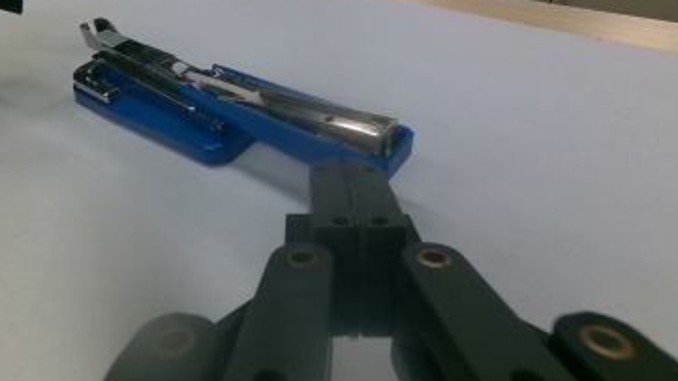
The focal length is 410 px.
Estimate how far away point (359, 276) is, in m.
0.075
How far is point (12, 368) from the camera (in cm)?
13.5
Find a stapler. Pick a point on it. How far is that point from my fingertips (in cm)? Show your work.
Where the fingertips would meet: pixel (337, 190), depth ~ 11.2 cm
Stapler: pixel (213, 109), depth ~ 19.4 cm
Ahead = object depth - fingertip depth = 19.4 - 11.2 = 8.2 cm
Right of the fingertips ~ -5.3 cm
Down from the fingertips ~ -3.3 cm
Distance = sqrt(ahead**2 + right**2 + down**2) = sqrt(8.2**2 + (-5.3)**2 + (-3.3)**2) = 10.3 cm
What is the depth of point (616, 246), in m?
0.152
